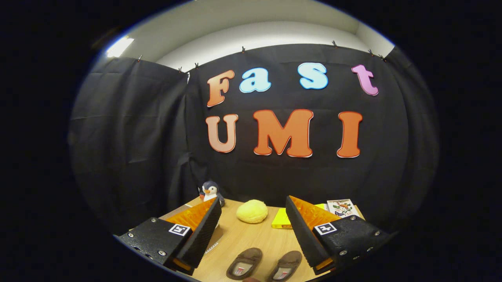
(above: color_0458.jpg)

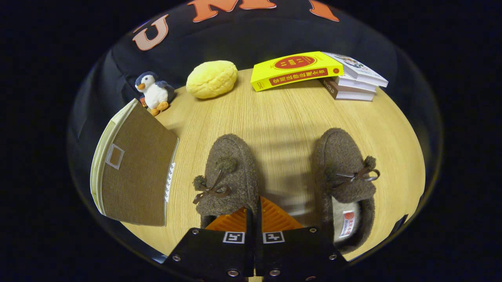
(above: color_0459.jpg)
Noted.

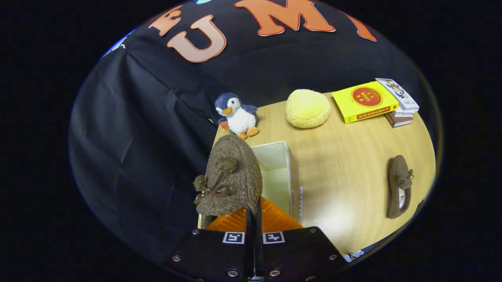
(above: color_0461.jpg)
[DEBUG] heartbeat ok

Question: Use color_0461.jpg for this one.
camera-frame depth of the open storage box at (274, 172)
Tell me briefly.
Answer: 395 mm or so.

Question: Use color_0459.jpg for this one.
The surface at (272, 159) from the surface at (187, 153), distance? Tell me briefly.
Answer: Around 192 mm, point to point.

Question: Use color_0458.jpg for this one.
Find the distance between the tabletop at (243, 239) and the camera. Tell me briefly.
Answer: About 435 mm.

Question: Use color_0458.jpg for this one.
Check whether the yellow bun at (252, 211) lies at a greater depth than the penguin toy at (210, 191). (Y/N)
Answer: N

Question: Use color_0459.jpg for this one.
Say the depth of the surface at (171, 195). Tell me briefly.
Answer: It's about 220 mm away.

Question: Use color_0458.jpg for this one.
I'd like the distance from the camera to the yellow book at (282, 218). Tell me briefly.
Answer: I'd estimate 540 mm.

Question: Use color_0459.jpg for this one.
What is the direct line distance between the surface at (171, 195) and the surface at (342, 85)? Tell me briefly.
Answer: Roughly 532 mm.

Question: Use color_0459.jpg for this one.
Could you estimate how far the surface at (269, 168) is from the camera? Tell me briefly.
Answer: The surface at (269, 168) sits about 218 mm away.

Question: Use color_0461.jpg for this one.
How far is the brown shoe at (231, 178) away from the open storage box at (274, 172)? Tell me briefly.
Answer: About 279 mm, straight-line.

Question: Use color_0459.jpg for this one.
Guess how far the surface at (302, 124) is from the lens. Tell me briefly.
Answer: Roughly 253 mm from the viewpoint.

